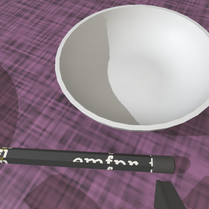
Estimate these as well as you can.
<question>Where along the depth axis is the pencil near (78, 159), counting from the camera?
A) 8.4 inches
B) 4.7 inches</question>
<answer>B</answer>
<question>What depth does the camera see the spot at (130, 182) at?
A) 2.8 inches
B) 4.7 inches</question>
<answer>B</answer>
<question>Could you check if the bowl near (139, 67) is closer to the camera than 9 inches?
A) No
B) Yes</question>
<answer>B</answer>
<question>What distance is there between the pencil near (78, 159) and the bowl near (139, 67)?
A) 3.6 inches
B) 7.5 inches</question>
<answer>A</answer>
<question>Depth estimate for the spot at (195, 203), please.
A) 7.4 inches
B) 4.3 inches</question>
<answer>B</answer>
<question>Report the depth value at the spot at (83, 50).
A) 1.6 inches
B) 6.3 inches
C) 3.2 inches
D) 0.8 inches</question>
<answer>B</answer>
